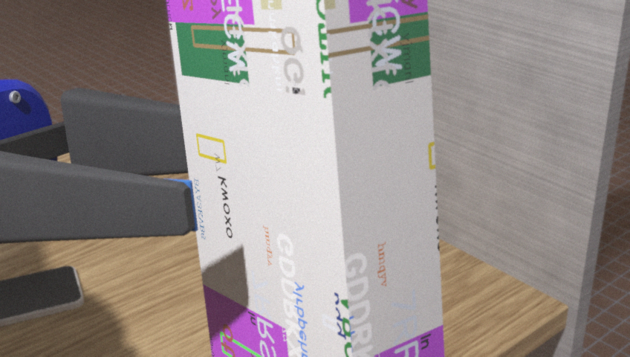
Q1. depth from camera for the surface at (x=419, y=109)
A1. roughly 9.1 inches

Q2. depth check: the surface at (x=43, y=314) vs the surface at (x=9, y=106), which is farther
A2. the surface at (x=43, y=314)

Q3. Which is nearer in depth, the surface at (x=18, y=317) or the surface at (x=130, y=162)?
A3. the surface at (x=130, y=162)

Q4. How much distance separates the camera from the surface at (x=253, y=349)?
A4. roughly 11.0 inches

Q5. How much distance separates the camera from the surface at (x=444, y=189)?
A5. roughly 34.5 inches

